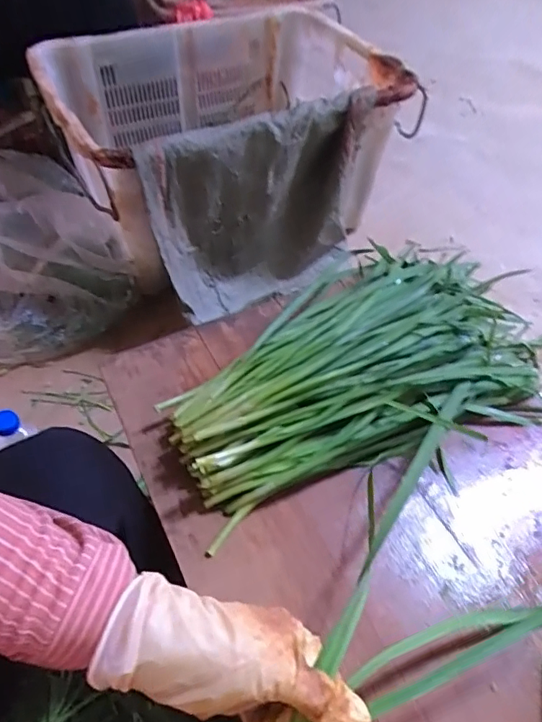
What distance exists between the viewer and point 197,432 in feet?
1.475

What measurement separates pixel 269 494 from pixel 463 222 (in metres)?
1.157

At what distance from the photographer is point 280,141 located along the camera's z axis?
0.889 m

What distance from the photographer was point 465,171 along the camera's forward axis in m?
1.471

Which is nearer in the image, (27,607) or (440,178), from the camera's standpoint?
(27,607)

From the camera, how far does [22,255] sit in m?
0.961

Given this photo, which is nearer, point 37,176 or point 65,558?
point 65,558

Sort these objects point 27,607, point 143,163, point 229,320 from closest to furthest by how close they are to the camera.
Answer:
point 27,607
point 229,320
point 143,163

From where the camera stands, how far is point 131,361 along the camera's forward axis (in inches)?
22.50

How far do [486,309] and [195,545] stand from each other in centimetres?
44.7

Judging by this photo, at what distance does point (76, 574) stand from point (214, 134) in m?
0.721

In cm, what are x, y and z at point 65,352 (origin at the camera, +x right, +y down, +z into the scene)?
(-41.2, -1.7, 101.1)

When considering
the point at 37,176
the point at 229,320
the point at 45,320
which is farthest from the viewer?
the point at 37,176

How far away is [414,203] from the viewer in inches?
60.19

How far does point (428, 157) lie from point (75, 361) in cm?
117.6

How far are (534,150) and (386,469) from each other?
152.9 cm

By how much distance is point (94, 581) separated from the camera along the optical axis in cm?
28.9

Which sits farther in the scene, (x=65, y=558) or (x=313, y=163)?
(x=313, y=163)

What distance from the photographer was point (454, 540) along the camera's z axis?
46.3cm

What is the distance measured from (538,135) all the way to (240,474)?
174.4cm

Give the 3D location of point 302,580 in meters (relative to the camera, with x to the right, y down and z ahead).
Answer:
(0.027, 0.190, 0.434)

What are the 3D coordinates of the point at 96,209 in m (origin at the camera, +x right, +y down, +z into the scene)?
(-0.323, -0.280, 0.931)

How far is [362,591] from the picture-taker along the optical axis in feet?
1.142
